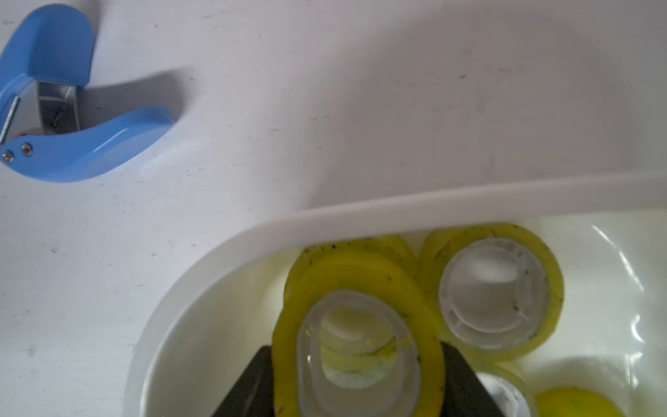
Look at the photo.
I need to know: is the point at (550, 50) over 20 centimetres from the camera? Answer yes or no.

no

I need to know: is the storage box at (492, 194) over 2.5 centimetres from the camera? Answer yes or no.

yes

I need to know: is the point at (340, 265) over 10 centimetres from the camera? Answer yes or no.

no

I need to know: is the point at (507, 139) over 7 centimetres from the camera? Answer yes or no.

yes

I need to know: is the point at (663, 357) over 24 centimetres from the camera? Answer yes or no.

no

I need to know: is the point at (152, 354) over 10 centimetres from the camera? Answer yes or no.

no

